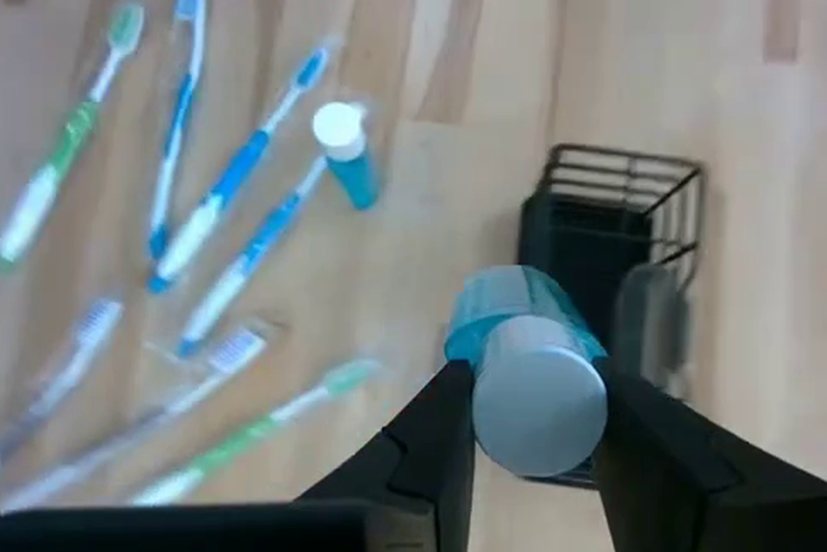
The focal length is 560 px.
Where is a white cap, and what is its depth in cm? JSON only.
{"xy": [542, 393], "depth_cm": 9.0}
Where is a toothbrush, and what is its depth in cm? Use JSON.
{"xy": [126, 26], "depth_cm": 35.5}
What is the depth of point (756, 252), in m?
0.360
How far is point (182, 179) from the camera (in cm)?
34.6
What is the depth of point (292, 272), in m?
0.343
